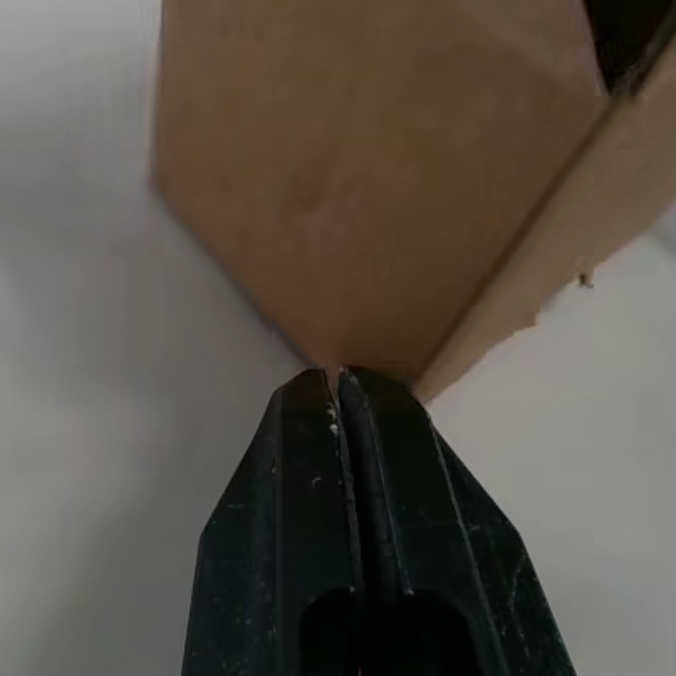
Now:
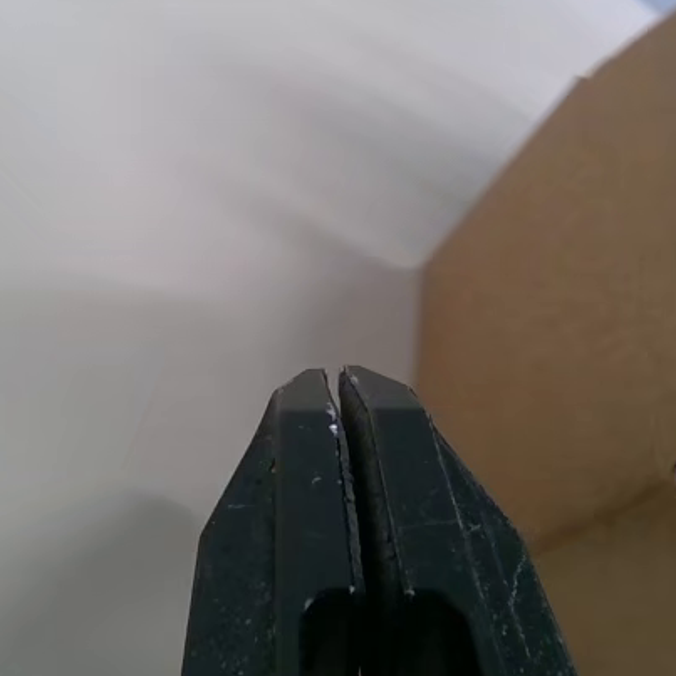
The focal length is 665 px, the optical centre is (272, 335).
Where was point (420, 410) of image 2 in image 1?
on the gripper
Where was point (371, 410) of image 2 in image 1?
on the gripper
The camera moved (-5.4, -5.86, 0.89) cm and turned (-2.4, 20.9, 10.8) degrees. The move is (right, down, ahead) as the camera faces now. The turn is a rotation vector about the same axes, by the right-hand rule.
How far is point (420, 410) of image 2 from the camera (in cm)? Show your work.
Match in image 1: it moves with the camera, so can't triangulate
Depth by eye ≈ 7.4 cm
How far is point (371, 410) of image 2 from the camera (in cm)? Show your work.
Match in image 1: it moves with the camera, so can't triangulate
Depth by eye ≈ 7.4 cm
